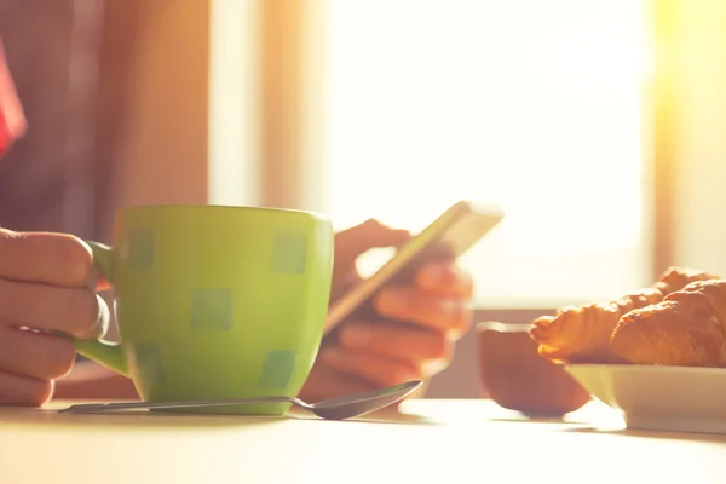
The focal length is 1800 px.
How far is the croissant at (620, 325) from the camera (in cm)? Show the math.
Edge pixels: (533, 322), (725, 321)
True size parallel to the image plane ≈ 8.4 cm
Size in pixels = √((725 - 533)² + (322 - 321)²) = 192 px
Depth = focal length · true size / size in pixels = 1800 · 8.4 / 192 = 78.8 cm
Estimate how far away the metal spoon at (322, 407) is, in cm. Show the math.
Edge pixels: (62, 412), (419, 387)
True size parallel to the image plane ≈ 14.6 cm
Size in pixels = √((419 - 62)² + (412 - 387)²) = 358 px
Depth = focal length · true size / size in pixels = 1800 · 14.6 / 358 = 73.4 cm
